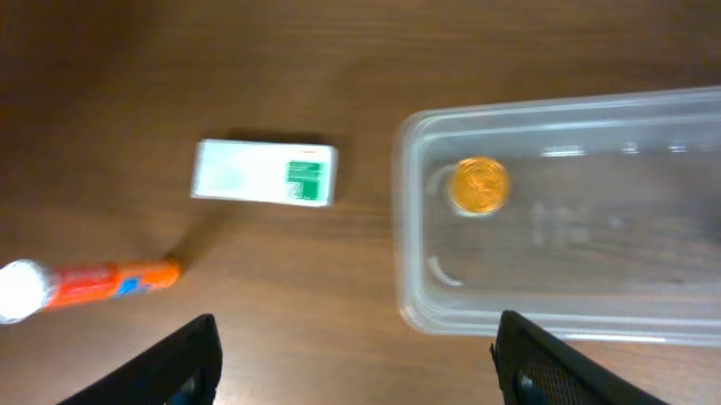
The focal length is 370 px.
In a left-right flipped copy of this picture, which side would the gold-lidded jar be on relative to the white cap at (26, 287), left or right?
left

If a cursor moved straight across the picture from right to left, would it pass the gold-lidded jar before the white cap at (26, 287)?
yes

